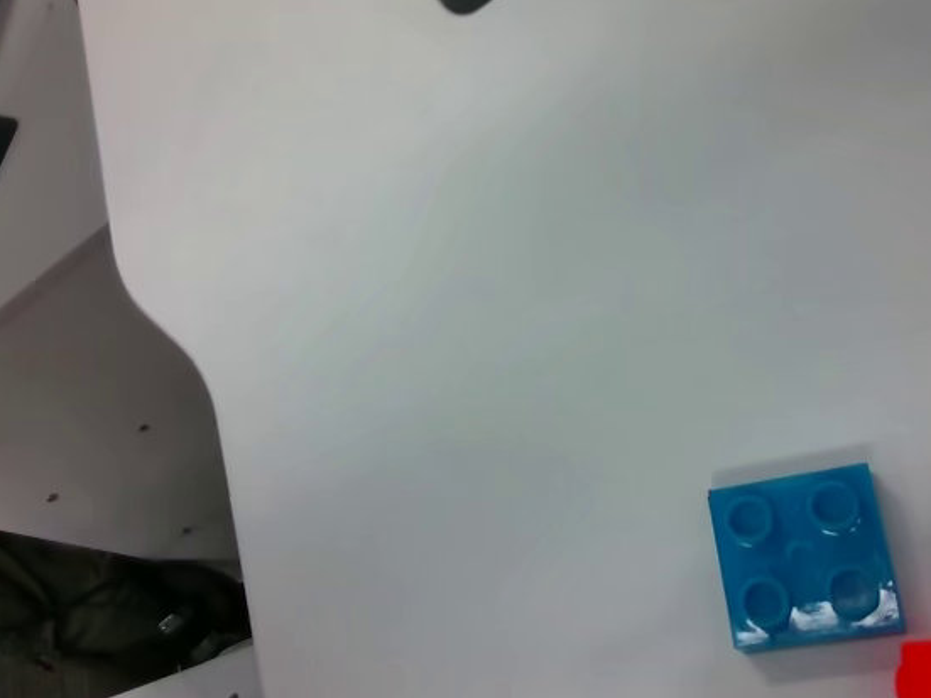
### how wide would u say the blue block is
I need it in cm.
3.1 centimeters.

